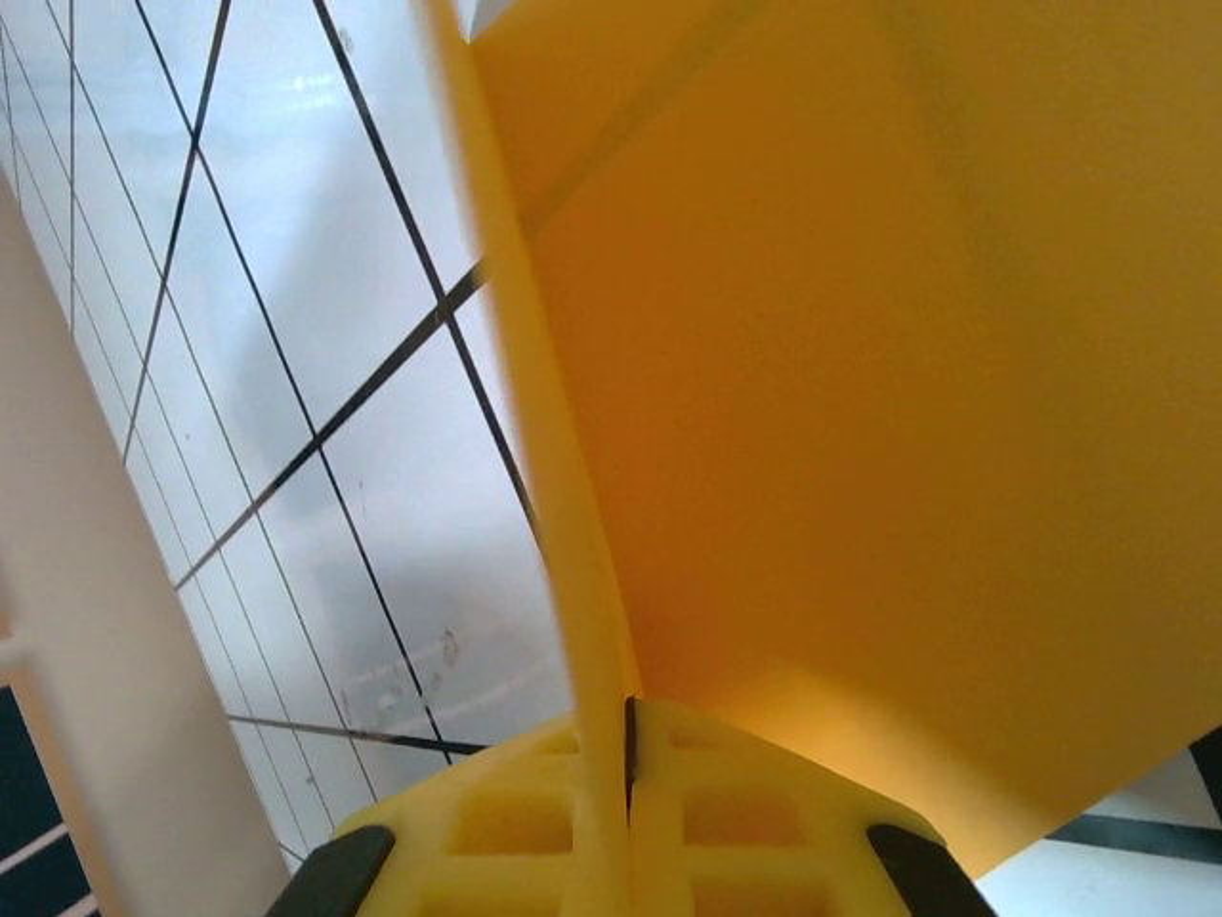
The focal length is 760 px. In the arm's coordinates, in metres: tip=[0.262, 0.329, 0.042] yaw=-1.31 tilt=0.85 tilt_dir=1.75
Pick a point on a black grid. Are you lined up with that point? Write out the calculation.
Black grid: at (142, 405)
Spot straight below the gripper: (769, 650)
Error right in the image: about -0.437 m
Error up in the image: about -0.061 m, after correcting for the viewing angle (in raw pixels, the point is above the landing spot)
Image right, in the arm's axes = (cos(yaw), sin(yaw)) = (cos(-1.31), sin(-1.31)) = (0.258, -0.966)
Image up, in the arm's axes = (-sin(yaw), cos(yaw)) = (0.966, 0.258)
Move = error right * image right + error up * image up = -0.437 * (0.258, -0.966) + (-0.061) * (0.966, 0.258) = (-0.172, 0.406) m
Goal = tip + move = (0.262, 0.329) + (-0.172, 0.406) = (0.090, 0.735) m
Distance to move = sqrt((-0.172)^2 + 0.406^2) = 0.441 m
Lined up (within 0.02 m)? 0.441 >= 0.02, so no
